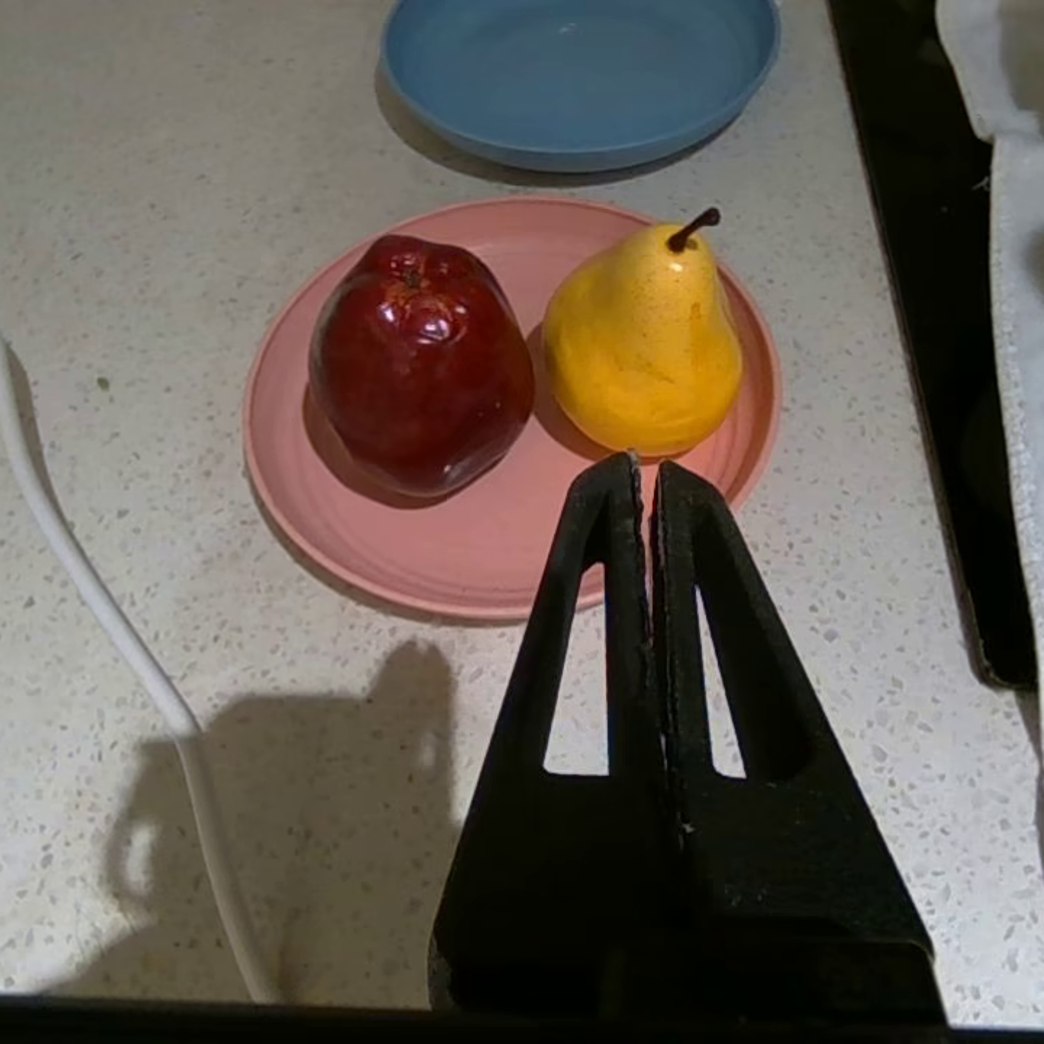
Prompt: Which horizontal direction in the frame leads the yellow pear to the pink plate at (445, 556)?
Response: left

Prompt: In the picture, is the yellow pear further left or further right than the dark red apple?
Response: right

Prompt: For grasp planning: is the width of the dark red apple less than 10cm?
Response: yes

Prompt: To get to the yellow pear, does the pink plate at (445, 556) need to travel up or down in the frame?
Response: up

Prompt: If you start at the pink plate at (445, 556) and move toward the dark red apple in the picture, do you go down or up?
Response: up

